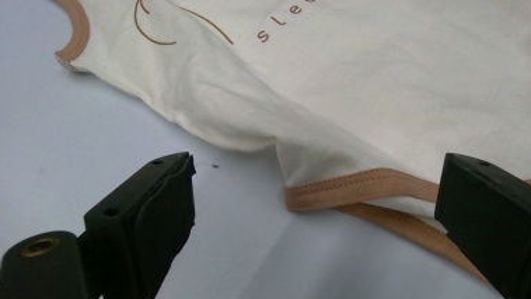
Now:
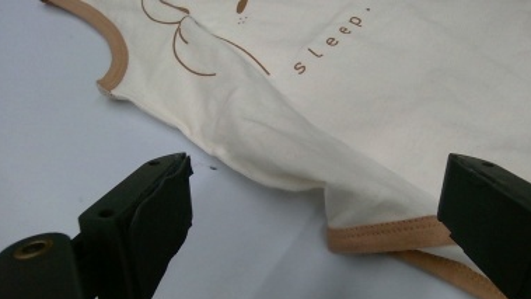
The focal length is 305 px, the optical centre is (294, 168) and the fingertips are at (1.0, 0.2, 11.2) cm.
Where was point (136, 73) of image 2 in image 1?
[97, 45]
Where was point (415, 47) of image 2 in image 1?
[378, 13]
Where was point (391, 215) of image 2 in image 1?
[342, 169]
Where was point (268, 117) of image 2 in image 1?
[226, 81]
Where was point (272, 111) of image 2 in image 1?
[232, 77]
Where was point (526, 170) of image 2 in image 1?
[479, 127]
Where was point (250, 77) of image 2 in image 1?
[210, 44]
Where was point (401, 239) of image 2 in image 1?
[352, 192]
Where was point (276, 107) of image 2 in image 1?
[236, 73]
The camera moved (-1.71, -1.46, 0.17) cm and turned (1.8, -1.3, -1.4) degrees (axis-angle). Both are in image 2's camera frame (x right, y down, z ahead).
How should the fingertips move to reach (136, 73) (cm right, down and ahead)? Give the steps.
Same point in image 1: (97, 45)
Lens distortion: small
With the camera's turn undone = (97, 45) rotated by (-1.8, 1.3, 1.4) degrees = (112, 53)
Parallax in x = 112 - 136 = -24 px
Pixels from centre = 112 - 294 = -182 px
Depth = (focal length * move right - pixels from centre * move ahead) / parallax = (305 * (-1.71) - (-182) * 0.17) / (-24) = (-521.55 - (-30.94)) / (-24) = -490.61 / (-24) = 20.4 cm
Right of the camera = (x - centre x) * depth / focal length = (136 - 294) * 20.4 / 305 = -10.6 cm
Down from the camera = (y - centre y) * depth / focal length = (73 - 168) * 20.4 / 305 = -6.4 cm
From the fingertips = (right, down, depth) - fingertips = (-10.6, -6.4, 20.4) - (1.0, 0.2, 11.2) = (-11.6, -6.6, 9.2) cm
Would closing now pinch that exact spot? no
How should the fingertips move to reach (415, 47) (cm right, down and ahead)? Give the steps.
Same point in image 1: (378, 13)
Lens distortion: small
With the camera's turn undone = (378, 13) rotated by (-1.8, 1.3, 1.4) degrees = (388, 26)
Parallax in x = 388 - 415 = -27 px
Pixels from centre = 388 - 294 = 94 px
Depth = (focal length * move right - pixels from centre * move ahead) / parallax = (305 * (-1.71) - 94 * 0.17) / (-27) = (-521.55 - 15.98) / (-27) = -537.53 / (-27) = 19.9 cm
Right of the camera = (x - centre x) * depth / focal length = (415 - 294) * 19.9 / 305 = 7.9 cm
Down from the camera = (y - centre y) * depth / focal length = (47 - 168) * 19.9 / 305 = -7.9 cm
From the fingertips = (right, down, depth) - fingertips = (7.9, -7.9, 19.9) - (1.0, 0.2, 11.2) = (6.9, -8.1, 8.7) cm
Would closing now pinch that exact spot? no
